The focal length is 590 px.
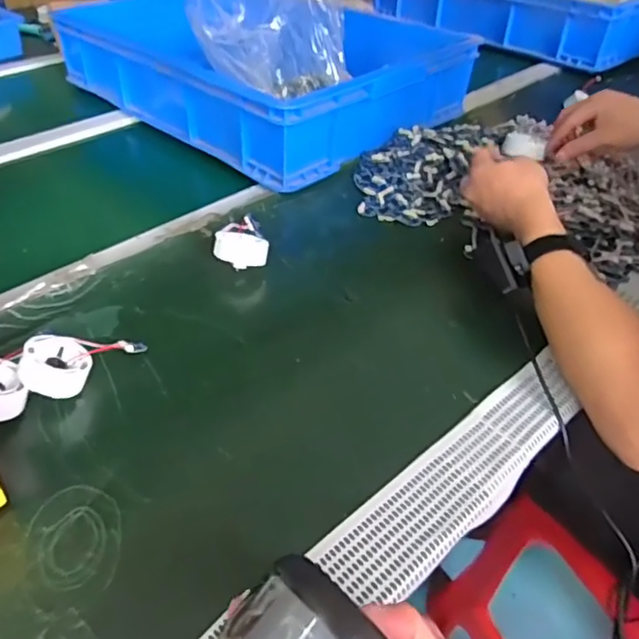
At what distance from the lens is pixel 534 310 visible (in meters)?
0.560

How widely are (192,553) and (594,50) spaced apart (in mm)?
1111

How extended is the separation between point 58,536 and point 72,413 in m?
0.107

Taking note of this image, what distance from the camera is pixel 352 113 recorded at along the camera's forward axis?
749 millimetres

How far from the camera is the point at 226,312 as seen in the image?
0.579 metres

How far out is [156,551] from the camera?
39.1cm

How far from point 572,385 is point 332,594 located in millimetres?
340

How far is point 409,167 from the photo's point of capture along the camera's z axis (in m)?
0.775

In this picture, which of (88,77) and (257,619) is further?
(88,77)

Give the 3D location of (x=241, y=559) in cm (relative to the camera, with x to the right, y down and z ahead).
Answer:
(-5.3, 15.8, 39.6)

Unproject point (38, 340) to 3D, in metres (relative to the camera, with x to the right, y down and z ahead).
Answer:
(-0.231, 0.018, 0.464)

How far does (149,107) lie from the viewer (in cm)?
85.9

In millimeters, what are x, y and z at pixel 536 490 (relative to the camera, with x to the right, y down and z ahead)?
(242, 191, 704)

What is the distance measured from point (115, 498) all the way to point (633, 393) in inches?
15.17

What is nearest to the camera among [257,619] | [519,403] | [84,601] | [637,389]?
[257,619]

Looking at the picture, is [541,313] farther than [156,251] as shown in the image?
No

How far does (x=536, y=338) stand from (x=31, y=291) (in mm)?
474

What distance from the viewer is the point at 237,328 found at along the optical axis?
550 millimetres

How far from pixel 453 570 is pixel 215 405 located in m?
0.886

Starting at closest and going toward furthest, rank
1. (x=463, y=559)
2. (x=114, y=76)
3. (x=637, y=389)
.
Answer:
(x=637, y=389)
(x=114, y=76)
(x=463, y=559)

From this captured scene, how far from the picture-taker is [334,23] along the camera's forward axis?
2.496ft

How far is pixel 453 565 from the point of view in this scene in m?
1.204

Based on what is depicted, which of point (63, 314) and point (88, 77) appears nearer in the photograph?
point (63, 314)
